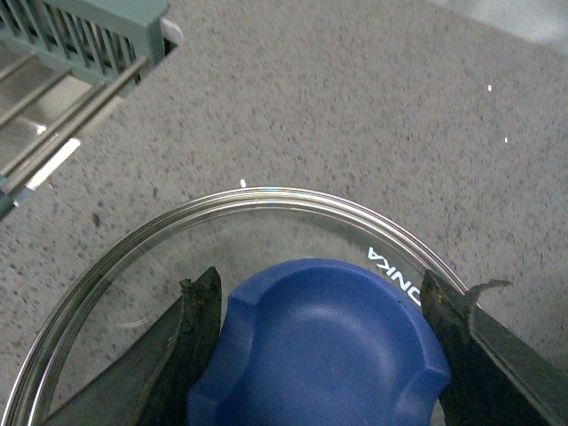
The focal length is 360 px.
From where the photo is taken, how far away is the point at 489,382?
0.069 metres

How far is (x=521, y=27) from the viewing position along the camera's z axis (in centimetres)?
32.3

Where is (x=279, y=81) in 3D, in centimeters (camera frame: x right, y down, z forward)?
(-0.3, -9.2, 23.5)

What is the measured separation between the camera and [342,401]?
3.03 inches

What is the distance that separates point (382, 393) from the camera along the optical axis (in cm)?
7.7

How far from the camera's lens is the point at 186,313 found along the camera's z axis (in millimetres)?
77

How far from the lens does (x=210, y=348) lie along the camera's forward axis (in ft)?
0.295

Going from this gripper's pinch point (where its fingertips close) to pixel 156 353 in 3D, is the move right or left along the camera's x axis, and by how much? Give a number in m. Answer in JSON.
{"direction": "left", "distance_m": 0.034}

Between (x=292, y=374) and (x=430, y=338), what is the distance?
32mm

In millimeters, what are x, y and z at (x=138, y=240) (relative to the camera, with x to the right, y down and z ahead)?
(-54, 8, 133)

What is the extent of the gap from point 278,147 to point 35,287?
0.136 metres

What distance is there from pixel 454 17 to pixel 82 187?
34.0 cm

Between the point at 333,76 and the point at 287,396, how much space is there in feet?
0.731

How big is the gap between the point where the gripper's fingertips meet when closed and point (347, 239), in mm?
66

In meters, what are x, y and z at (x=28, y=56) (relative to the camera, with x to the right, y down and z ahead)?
(-0.224, -0.143, 0.308)

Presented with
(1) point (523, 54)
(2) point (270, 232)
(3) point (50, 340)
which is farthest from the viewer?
(1) point (523, 54)

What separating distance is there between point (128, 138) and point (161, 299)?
0.094 metres

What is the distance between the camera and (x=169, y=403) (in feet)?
0.217

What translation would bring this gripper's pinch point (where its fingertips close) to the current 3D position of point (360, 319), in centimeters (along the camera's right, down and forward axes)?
(0.8, 0.6, -1.8)

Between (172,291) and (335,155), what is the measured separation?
0.390 feet

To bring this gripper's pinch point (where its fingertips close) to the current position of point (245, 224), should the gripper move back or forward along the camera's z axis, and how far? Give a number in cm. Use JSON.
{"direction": "forward", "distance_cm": 6.0}

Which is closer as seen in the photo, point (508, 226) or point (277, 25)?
point (508, 226)

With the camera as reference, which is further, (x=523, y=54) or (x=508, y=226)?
(x=523, y=54)

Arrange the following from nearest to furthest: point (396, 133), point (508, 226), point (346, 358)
point (346, 358) → point (508, 226) → point (396, 133)

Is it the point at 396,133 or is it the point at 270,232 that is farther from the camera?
the point at 396,133

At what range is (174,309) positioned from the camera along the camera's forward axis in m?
0.079

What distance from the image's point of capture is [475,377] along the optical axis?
0.074 m
